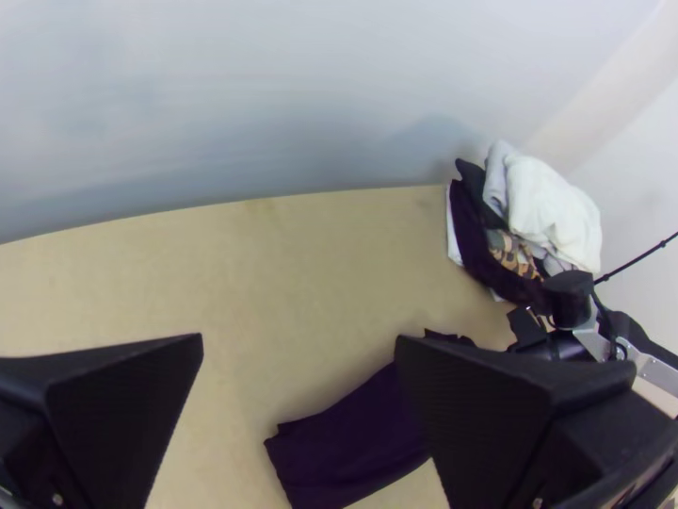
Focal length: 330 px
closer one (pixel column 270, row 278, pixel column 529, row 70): Pixel column 270, row 278
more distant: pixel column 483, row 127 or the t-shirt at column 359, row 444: Pixel column 483, row 127
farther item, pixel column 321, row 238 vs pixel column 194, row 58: Pixel column 321, row 238
